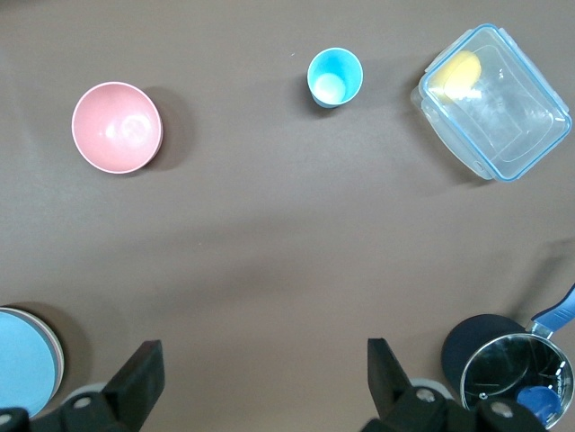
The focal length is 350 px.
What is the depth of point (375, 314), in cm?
60.2
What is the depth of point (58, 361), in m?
0.588
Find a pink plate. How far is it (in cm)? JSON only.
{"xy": [117, 121], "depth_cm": 56.0}
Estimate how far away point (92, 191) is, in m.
0.586
